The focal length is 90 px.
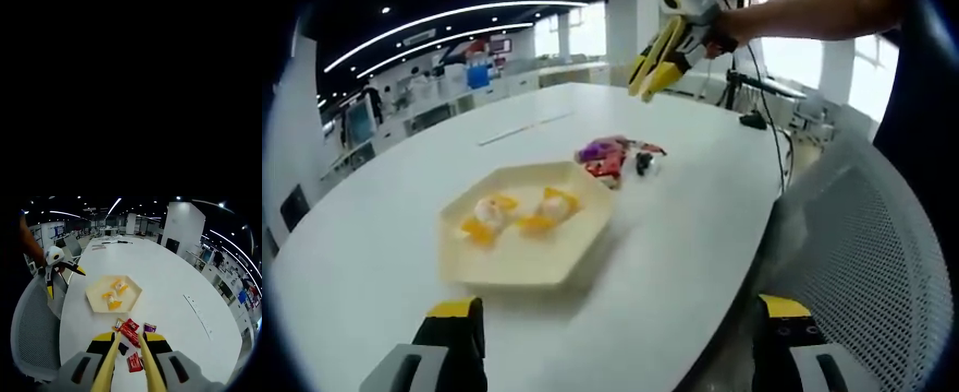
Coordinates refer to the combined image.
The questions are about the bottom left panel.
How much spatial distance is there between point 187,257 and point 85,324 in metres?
3.218

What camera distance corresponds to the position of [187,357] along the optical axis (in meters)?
0.187

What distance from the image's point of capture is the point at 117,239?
114.7 cm

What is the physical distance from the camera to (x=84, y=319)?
0.258 m

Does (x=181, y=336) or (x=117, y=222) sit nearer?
(x=181, y=336)

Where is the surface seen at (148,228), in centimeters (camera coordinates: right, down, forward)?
(132.6, -466.4, 458.6)

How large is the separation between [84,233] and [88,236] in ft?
1.408

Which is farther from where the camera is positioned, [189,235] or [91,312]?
[189,235]

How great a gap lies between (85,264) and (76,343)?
49.5 cm

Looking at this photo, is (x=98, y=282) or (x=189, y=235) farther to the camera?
(x=189, y=235)

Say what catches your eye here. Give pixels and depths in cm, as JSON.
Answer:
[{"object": "wrapped snacks", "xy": [130, 330], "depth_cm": 24.4}]

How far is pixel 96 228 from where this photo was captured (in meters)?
4.578

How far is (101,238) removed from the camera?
3.843 ft

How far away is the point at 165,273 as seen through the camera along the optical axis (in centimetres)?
53.4

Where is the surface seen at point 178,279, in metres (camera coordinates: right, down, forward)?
(0.324, -0.102, 0.506)

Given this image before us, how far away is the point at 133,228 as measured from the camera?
483.0cm

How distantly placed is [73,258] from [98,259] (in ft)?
2.693

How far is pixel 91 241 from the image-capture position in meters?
1.081
